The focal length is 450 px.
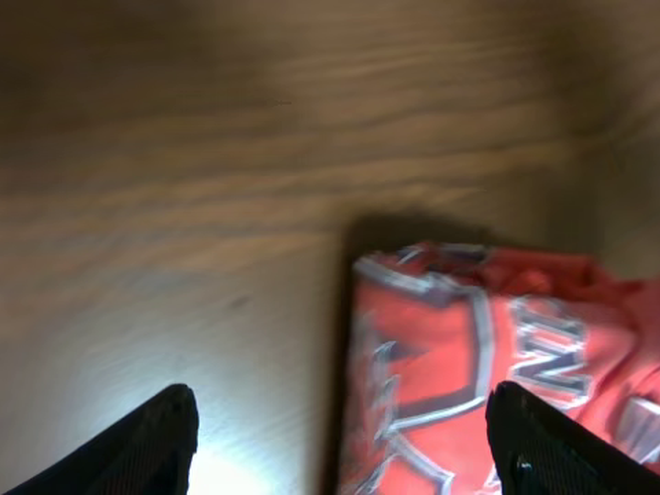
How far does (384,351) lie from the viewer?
194 millimetres

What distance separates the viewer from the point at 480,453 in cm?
19.1

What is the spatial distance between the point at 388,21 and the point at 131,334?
202 mm

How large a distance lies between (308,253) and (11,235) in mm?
124

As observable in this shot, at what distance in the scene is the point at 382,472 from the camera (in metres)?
0.194

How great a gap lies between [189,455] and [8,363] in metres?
0.128

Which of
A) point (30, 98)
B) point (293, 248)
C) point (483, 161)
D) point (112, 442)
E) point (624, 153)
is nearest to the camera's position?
point (112, 442)

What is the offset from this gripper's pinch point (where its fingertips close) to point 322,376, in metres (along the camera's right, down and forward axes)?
(-0.006, 0.033, 0.138)

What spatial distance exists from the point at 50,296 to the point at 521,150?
0.271m

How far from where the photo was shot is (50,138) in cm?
17.8

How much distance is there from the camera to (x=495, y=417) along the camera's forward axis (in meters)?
0.091

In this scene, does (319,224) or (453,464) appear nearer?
(453,464)

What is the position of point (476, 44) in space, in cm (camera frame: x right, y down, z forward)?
(8.8, -12.2, 26.5)

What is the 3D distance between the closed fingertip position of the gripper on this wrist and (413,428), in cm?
10.7

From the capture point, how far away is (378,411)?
192 mm

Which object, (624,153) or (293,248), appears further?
(624,153)

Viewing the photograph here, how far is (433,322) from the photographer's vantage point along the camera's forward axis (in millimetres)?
189

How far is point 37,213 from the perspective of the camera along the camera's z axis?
178mm

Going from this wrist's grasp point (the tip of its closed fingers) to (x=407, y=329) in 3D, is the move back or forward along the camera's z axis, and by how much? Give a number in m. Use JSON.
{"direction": "forward", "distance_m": 0.097}

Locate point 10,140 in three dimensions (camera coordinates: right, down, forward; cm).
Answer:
(-12.2, -4.1, 17.3)

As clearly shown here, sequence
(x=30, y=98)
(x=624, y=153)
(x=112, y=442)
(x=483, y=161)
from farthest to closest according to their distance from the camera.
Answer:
1. (x=624, y=153)
2. (x=483, y=161)
3. (x=30, y=98)
4. (x=112, y=442)

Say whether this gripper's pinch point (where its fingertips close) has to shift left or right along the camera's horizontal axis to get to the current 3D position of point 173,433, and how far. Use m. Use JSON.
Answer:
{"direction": "left", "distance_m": 0.031}

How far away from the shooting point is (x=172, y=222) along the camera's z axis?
199 millimetres

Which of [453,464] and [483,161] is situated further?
[483,161]

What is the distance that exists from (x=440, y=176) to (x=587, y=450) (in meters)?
0.210

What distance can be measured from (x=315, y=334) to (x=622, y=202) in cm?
26.4

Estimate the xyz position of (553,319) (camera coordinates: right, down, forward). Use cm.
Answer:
(10.3, 3.3, 20.1)
